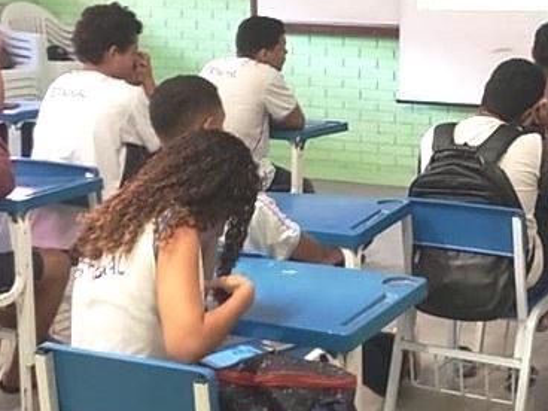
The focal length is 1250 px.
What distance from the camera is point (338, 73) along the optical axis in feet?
25.6

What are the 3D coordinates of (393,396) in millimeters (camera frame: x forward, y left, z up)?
(4018, -381, -606)

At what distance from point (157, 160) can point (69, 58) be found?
5.50m

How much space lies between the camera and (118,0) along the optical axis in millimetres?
8467

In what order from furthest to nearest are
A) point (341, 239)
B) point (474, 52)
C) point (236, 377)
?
point (474, 52)
point (341, 239)
point (236, 377)

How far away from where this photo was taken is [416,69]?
24.6ft

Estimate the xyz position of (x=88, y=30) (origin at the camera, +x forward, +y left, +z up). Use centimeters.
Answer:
(452, 67, 63)

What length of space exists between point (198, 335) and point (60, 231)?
2115 millimetres

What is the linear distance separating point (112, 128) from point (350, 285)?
5.60ft

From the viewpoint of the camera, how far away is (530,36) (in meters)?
7.13

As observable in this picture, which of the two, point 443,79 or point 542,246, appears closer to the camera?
point 542,246

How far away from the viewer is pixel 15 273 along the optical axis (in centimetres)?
398

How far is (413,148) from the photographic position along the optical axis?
765 cm

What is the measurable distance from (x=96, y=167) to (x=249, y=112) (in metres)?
0.89

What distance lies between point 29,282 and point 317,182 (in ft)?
13.6

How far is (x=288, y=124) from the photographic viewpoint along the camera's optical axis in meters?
5.19

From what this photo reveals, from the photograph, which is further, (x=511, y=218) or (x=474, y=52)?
(x=474, y=52)

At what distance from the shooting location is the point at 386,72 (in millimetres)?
7652

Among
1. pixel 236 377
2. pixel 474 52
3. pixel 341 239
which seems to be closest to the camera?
pixel 236 377

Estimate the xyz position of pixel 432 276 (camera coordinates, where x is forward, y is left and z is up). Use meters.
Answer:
(3.87, -0.49, -0.22)

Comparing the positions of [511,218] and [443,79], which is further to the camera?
[443,79]

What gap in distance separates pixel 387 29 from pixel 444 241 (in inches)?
155

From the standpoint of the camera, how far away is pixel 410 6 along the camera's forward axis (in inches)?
292
